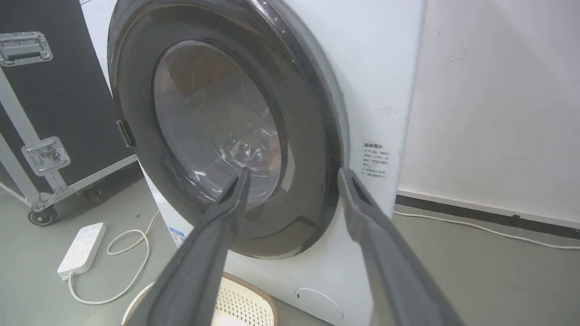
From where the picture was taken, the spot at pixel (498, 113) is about 61.6 centimeters away.
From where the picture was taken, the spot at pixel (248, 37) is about 24.6 centimeters away.
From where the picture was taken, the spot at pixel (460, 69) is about 61.8 centimeters away.
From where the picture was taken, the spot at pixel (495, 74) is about 58.2 centimeters away.
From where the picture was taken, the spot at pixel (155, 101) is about 44.3 centimeters away.
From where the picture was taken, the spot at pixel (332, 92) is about 23.7 centimeters away.
